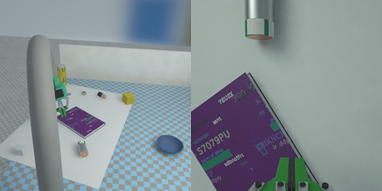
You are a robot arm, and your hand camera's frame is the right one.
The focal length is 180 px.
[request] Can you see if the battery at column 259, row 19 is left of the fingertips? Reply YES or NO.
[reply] YES
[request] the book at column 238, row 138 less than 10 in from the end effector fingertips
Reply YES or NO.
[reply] YES
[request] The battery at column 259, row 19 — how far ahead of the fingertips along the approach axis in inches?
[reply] 2.6 in
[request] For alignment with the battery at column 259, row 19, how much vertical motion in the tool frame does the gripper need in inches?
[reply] 5.3 in up
